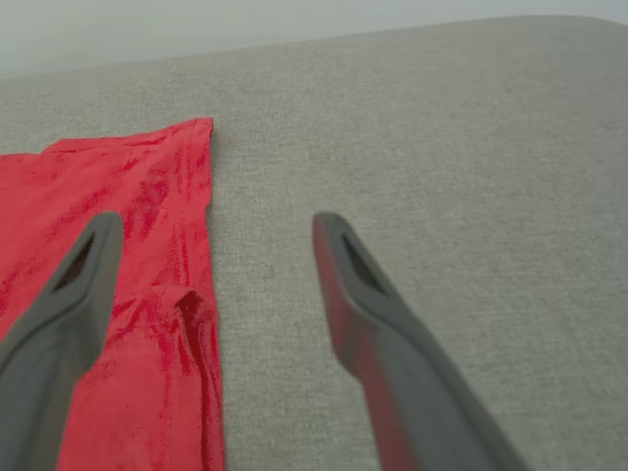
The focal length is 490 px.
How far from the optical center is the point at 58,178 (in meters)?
0.295

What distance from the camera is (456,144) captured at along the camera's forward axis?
323 mm

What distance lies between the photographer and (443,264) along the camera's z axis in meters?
0.258

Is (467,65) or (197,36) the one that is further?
(197,36)

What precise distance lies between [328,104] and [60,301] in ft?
0.995

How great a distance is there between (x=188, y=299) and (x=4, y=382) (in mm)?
168

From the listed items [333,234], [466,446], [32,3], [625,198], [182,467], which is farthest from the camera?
[32,3]

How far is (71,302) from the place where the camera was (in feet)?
0.250

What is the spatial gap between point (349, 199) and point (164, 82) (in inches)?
8.36

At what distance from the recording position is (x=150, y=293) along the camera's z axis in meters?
0.233

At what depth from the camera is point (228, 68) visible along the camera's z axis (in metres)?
0.413

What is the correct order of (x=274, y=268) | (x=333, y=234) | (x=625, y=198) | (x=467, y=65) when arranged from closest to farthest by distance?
(x=333, y=234)
(x=274, y=268)
(x=625, y=198)
(x=467, y=65)

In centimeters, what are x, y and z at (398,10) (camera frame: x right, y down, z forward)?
(10.2, -27.5, 60.9)

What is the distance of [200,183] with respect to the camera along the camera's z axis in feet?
0.945

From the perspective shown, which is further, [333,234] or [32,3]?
[32,3]

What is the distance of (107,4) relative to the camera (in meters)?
0.544

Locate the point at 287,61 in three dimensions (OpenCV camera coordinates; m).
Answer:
(-0.022, -0.150, 0.414)

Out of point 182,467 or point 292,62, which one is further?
point 292,62

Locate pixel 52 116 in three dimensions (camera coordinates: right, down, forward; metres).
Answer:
(-0.209, -0.096, 0.358)

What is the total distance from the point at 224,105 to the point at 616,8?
549 millimetres

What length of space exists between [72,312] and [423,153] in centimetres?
26.9

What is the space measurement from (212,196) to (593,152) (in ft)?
0.742

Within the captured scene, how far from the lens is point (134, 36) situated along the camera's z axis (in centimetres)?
57.7
